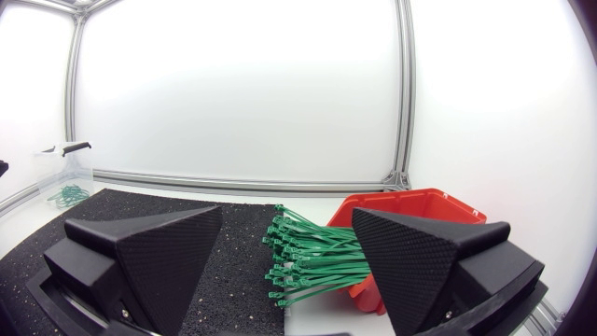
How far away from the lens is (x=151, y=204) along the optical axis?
45.6 cm

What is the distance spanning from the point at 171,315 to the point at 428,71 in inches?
26.46

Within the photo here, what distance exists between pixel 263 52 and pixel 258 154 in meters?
0.304

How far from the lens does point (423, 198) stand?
32.6 cm

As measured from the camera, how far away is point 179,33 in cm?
53.3

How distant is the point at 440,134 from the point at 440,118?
0.044 meters

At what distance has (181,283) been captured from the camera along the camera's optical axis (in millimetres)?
62

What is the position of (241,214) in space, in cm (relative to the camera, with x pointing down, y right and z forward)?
(13.0, -11.2, 46.7)

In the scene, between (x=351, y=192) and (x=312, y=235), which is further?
(x=351, y=192)

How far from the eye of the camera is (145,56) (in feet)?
1.780

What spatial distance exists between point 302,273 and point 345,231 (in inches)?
4.60

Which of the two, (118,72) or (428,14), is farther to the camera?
(118,72)

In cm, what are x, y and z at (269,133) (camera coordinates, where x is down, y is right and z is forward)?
(-7.1, -6.0, 61.6)

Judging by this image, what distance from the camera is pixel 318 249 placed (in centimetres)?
23.3

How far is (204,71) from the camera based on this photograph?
0.568m

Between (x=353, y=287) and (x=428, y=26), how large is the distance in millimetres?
652

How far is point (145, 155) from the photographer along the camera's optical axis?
620 mm

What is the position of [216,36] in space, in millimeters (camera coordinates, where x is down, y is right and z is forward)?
(-367, -222, 545)

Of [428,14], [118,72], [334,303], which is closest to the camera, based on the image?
[334,303]

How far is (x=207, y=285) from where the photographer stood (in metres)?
0.244

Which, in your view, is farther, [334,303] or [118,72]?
[118,72]

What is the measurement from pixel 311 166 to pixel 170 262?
1.951 feet

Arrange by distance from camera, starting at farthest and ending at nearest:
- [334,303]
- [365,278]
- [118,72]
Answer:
[118,72], [334,303], [365,278]
